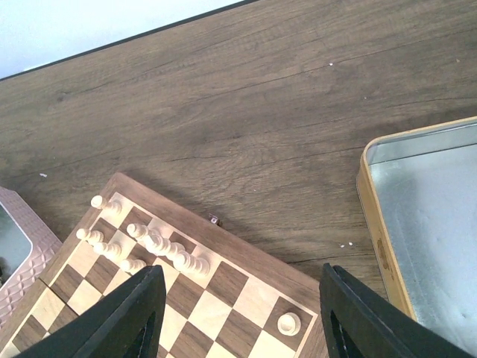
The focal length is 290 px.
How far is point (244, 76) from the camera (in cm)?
39.5
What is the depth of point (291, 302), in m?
0.242
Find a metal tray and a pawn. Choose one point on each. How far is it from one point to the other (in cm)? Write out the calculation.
Metal tray: pixel (418, 174), depth ≈ 27.9 cm
Pawn: pixel (93, 236), depth ≈ 30.7 cm
Gap in the image plane ≈ 33.4 cm
Depth gap = 30.7 - 27.9 = 2.8 cm
Distance = √(gap in the image plane² + depth gap²) = √(33.4² + 2.8²) = 33.5 cm
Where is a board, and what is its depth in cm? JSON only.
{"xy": [222, 313], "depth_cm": 25.3}
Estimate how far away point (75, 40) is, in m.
0.534
